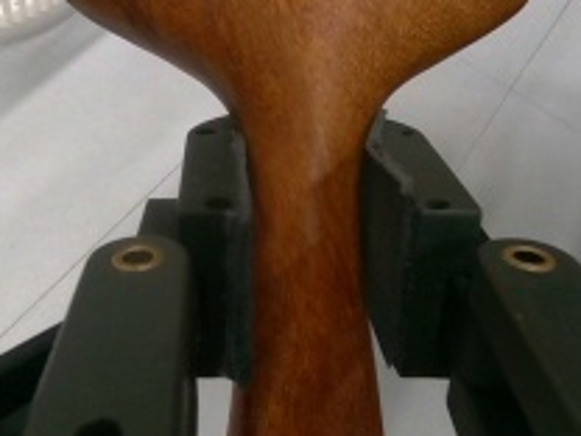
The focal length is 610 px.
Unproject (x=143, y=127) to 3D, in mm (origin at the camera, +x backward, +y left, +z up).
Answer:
(-245, 60, 37)

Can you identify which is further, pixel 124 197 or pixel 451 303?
pixel 124 197

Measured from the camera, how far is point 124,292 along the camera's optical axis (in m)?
0.070

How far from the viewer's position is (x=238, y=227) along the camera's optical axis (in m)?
0.079

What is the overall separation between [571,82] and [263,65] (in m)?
0.273

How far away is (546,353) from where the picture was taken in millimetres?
63

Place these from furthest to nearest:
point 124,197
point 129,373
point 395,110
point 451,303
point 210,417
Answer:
point 395,110 > point 124,197 > point 210,417 > point 451,303 > point 129,373

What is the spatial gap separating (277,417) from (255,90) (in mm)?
50

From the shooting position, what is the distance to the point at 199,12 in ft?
0.300

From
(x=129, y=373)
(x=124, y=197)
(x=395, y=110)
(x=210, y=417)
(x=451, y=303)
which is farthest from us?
(x=395, y=110)

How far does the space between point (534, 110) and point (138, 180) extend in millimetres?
195

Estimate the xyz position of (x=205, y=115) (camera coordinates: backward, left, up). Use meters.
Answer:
(-0.255, 0.036, 0.043)

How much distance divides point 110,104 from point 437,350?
0.198m

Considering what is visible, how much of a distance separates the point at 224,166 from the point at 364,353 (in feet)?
0.115

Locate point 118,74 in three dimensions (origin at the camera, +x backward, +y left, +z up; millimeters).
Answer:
(-257, 74, 61)

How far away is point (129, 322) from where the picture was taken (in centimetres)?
6.5

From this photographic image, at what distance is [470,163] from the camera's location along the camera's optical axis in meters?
0.274

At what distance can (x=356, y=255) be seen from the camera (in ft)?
0.316

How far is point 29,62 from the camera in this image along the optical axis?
24.9 centimetres

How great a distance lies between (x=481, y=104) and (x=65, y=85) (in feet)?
0.626

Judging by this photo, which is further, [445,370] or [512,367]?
[445,370]

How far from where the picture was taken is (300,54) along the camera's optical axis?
9.5cm
